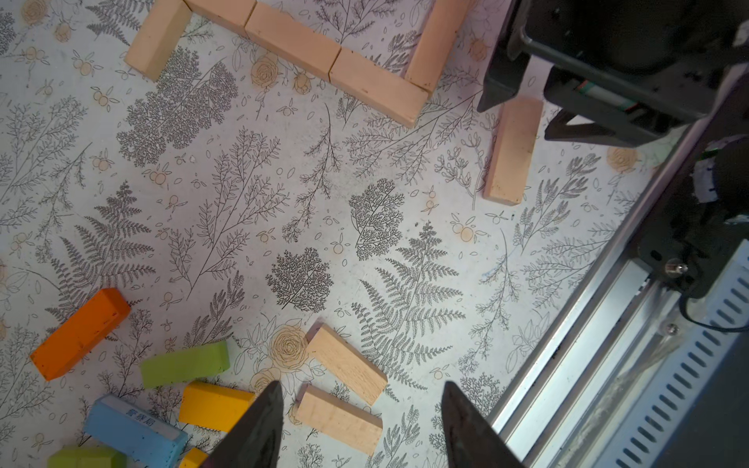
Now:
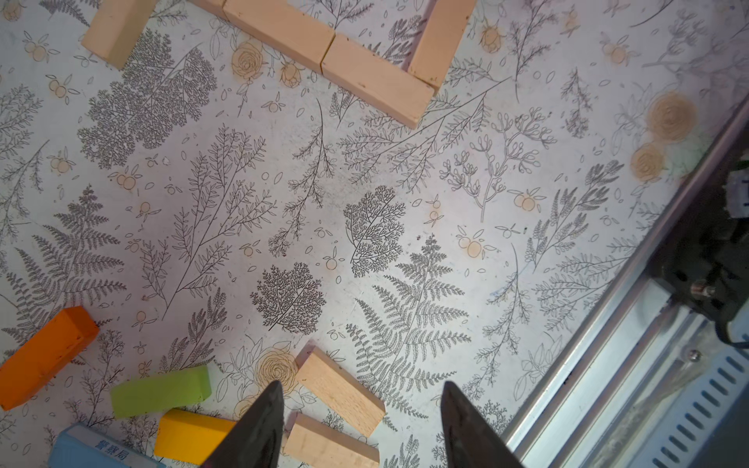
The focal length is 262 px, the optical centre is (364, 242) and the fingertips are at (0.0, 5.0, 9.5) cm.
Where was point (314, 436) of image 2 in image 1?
[323, 404]
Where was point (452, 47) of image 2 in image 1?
[444, 57]
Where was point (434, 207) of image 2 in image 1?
[430, 197]
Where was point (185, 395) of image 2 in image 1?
[206, 368]
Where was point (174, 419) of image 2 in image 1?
[197, 388]
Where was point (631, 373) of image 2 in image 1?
[615, 346]
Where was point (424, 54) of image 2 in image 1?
[418, 63]
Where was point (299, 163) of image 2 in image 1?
[309, 159]
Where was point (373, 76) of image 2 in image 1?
[374, 83]
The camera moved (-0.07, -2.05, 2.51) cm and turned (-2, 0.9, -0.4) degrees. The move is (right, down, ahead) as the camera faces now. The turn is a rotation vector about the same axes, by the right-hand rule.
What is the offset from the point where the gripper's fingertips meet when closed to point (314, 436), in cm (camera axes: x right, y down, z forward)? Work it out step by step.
Same point in image 1: (323, 404)
Lens distortion: small
With the camera's turn undone = (323, 404) rotated by (2, -0.9, 0.4) degrees = (319, 392)
Disparity in y = 392 - 436 = -44 px
Pixels from centre = 392 - 242 = 150 px
Depth = (focal length * move down - pixels from centre * move ahead) / disparity = (262 * (-2.05) - 150 * 2.51) / (-44) = (-537.1 - 376.5) / (-44) = -913.6 / (-44) = 20.8 cm
Right of the camera ~ -4.0 cm
Down from the camera ~ 14.4 cm
From the fingertips = (right, down, depth) - fingertips = (-4.0, 14.4, 20.8) - (0.0, 5.0, 9.5) = (-4.0, 9.4, 11.3) cm
Between the fingers? no
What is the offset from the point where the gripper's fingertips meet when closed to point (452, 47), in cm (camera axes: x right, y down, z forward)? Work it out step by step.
Same point in image 1: (444, 57)
Lens distortion: small
With the camera's turn undone = (444, 57) rotated by (2, -0.9, 0.4) degrees = (443, 44)
Disparity in x = 443 - 452 = -9 px, too small to triangulate
Depth ~ 20.8 cm
Right of the camera ~ 7.0 cm
Down from the camera ~ -14.6 cm
From the fingertips = (right, down, depth) - fingertips = (7.0, -14.6, 20.8) - (0.0, 5.0, 9.5) = (7.0, -19.6, 11.3) cm
Between the fingers? no
